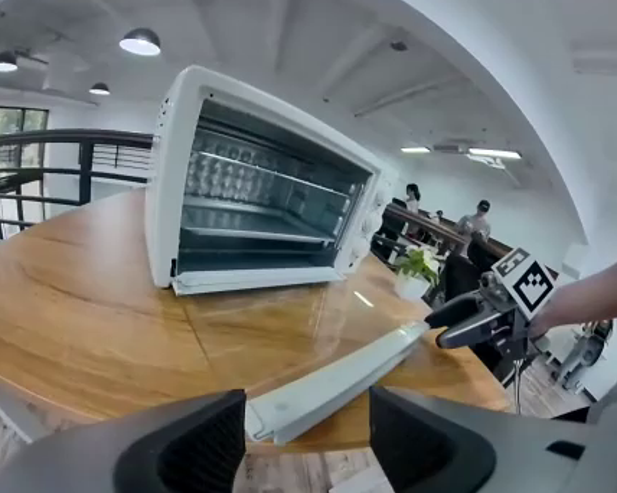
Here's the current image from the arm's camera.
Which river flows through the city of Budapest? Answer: The Danube
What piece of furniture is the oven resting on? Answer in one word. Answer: Table
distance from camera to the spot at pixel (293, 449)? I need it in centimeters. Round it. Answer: 14
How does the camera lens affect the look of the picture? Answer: Wide-angle, fisheye-like distortion
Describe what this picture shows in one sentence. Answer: A white toaster oven with its front open sits on a wooden table while two grippers, one on either side, are at the ends of a long pale bar, with people in the background.
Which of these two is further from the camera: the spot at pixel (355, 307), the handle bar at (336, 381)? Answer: spot at pixel (355, 307)
